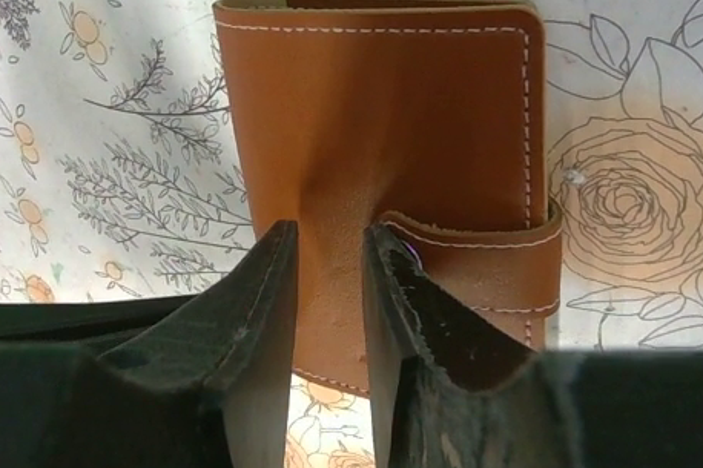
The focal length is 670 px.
Q1. Robot, how far are your fingertips from the brown leather card holder at <387, 86>?
[A] 0.064 m
[B] 0.022 m
[C] 0.038 m
[D] 0.108 m
A1. C

